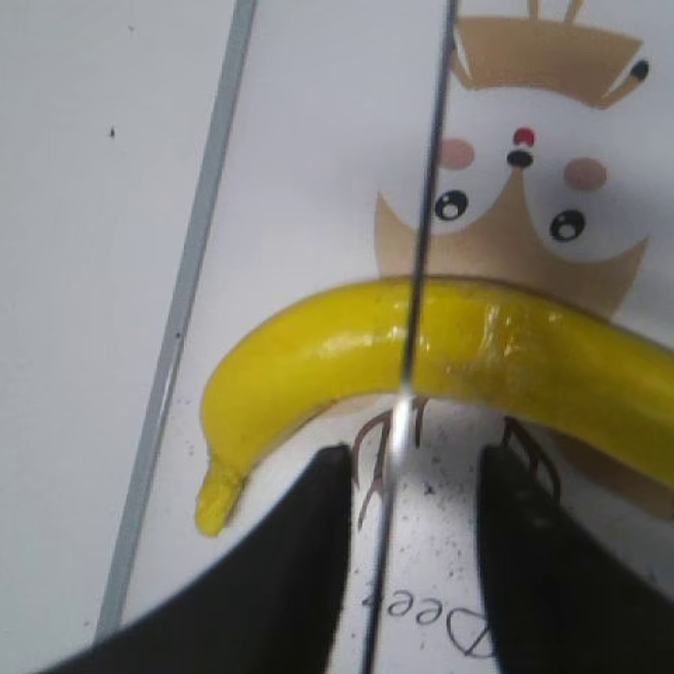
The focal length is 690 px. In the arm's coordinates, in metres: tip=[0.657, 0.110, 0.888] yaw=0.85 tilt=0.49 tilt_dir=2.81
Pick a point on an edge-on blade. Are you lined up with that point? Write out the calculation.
Edge-on blade: at (434, 169)
Going straight down, the gripper lands at: (472, 447)
Offset right in the image ≈ -0.013 m
Offset up in the image ≈ 0.090 m
Image right, in the arm's axes = (cos(yaw), sin(yaw)) = (cos(0.85), sin(0.85)) = (0.660, 0.751)
Image up, in the arm's axes = (-sin(yaw), cos(yaw)) = (-0.751, 0.660)
Move = offset right · image right + offset up · image up = -0.013 · (0.660, 0.751) + 0.090 · (-0.751, 0.660) = (-0.076, 0.050) m
New position = tip + move = (0.657, 0.110) + (-0.076, 0.050) = (0.581, 0.160) m
Length of the move = √((-0.076)² + 0.050²) = 0.091 m
Lined up (within 0.02 m)? 0.091 ≥ 0.02, so no
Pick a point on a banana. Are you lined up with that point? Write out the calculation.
Banana: at (510, 367)
Going straight down, the gripper lands at: (472, 447)
Offset right in the image ≈ 0.013 m
Offset up in the image ≈ 0.025 m
Image right, in the arm's axes = (cos(yaw), sin(yaw)) = (cos(0.85), sin(0.85)) = (0.660, 0.751)
Image up, in the arm's axes = (-sin(yaw), cos(yaw)) = (-0.751, 0.660)
Move = offset right · image right + offset up · image up = 0.013 · (0.660, 0.751) + 0.025 · (-0.751, 0.660) = (-0.010, 0.026) m
New position = tip + move = (0.657, 0.110) + (-0.010, 0.026) = (0.647, 0.136) m
Length of the move = √((-0.010)² + 0.026²) = 0.028 m
Lined up (within 0.02 m)? 0.028 ≥ 0.02, so no
